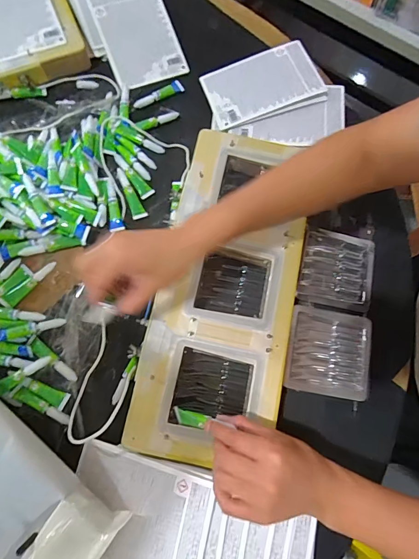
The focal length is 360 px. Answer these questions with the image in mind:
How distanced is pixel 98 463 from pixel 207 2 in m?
0.747

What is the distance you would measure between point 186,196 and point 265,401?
0.279m

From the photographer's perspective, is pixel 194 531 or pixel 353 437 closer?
pixel 194 531

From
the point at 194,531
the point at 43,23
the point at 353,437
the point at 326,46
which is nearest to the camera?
the point at 194,531

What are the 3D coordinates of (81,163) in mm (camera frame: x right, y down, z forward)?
(-176, -160, 494)

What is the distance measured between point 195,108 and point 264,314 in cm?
34.6

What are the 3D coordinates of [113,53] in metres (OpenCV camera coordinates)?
(-0.153, -0.363, 0.574)

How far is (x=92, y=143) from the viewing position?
514 millimetres

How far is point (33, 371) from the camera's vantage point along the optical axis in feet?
1.412

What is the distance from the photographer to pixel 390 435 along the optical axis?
0.438m

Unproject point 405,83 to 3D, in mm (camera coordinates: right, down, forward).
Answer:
(375, -375, 684)

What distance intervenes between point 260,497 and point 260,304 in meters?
0.215

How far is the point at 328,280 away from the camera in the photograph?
49.0 cm

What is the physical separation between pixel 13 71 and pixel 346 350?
2.028ft

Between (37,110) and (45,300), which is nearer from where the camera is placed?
(45,300)

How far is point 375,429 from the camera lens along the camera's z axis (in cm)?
44.2

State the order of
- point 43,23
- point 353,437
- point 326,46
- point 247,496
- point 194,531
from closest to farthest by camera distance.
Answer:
point 247,496
point 194,531
point 353,437
point 43,23
point 326,46

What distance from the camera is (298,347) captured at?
1.499 ft

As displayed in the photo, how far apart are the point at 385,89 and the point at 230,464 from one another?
776 mm

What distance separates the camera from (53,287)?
0.478 meters

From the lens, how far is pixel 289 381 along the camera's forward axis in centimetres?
44.2

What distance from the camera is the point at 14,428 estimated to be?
380mm

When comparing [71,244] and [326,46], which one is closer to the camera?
[71,244]
